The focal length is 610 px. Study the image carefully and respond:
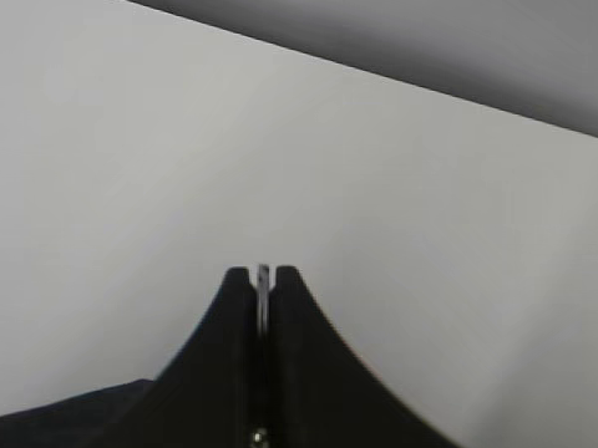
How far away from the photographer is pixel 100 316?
35.0 centimetres

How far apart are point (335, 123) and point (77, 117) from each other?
18.6 centimetres

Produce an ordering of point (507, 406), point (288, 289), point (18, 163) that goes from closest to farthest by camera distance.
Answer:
1. point (288, 289)
2. point (507, 406)
3. point (18, 163)

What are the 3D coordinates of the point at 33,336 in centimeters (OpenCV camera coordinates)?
(-15.5, 6.6, 35.6)

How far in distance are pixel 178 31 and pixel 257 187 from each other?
0.486 ft

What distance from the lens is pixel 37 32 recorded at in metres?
0.466

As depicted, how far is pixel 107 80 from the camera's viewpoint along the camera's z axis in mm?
426

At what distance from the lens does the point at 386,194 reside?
0.335m

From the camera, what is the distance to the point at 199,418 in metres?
0.073

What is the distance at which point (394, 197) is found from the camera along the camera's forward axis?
0.334 meters

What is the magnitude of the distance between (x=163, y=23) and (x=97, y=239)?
0.556ft

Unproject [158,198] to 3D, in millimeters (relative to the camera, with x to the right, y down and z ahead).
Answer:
(-86, -16, 373)

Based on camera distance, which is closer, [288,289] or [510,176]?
[288,289]

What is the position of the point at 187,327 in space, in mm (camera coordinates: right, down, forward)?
(-61, 56, 334)

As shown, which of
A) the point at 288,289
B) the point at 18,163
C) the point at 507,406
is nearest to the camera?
the point at 288,289

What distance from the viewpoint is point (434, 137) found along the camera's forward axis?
34.3 cm

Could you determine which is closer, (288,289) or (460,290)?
(288,289)

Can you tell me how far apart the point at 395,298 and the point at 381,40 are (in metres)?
0.175

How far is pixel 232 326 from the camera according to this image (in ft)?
0.312

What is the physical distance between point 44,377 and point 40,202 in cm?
11.7

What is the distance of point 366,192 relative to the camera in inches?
13.35

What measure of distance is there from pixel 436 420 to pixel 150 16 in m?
0.334

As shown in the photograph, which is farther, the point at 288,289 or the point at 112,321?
the point at 112,321
